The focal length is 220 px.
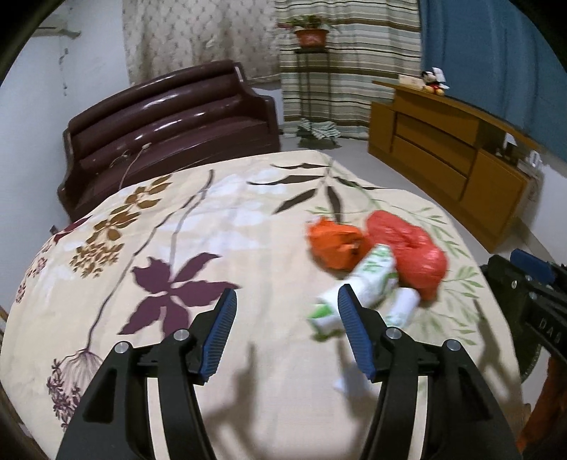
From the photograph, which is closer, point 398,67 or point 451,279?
point 451,279

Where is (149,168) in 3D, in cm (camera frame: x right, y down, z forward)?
(-95.5, -47.9, 123.8)

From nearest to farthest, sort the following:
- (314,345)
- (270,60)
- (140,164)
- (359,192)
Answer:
(314,345) < (359,192) < (140,164) < (270,60)

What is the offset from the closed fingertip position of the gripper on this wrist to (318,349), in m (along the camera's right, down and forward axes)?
(0.023, 0.046, 0.012)

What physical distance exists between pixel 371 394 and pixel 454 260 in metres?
0.159

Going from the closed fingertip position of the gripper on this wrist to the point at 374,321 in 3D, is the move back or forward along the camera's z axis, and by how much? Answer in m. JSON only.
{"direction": "back", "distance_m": 0.047}

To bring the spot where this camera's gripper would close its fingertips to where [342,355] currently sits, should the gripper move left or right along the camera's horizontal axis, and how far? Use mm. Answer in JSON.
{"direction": "right", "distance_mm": 41}

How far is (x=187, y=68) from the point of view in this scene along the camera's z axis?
4.704 feet

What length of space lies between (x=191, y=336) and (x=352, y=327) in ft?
0.226

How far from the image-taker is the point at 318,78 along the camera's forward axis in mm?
1586

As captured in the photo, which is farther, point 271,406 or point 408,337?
point 271,406

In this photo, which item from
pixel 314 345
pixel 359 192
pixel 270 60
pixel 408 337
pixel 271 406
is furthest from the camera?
pixel 270 60

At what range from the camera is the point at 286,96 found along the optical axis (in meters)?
1.916

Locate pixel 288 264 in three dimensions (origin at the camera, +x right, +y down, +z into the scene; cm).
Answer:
(0.1, 2.5, 20.3)

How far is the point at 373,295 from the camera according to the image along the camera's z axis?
5.78 inches

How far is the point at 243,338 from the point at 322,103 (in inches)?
83.63

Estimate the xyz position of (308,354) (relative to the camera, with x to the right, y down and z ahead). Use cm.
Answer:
(1.6, 8.4, 14.0)

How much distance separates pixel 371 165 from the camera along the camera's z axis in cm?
158.7

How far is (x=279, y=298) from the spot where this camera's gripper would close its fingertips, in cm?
4.9

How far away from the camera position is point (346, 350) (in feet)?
0.457

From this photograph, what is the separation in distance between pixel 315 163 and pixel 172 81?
199.0cm

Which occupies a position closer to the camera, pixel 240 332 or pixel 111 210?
pixel 240 332

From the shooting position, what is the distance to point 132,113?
1.331m

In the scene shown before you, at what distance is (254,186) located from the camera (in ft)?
1.098

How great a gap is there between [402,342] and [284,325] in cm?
10.6

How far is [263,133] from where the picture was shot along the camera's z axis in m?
1.644

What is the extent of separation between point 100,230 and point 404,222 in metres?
0.434
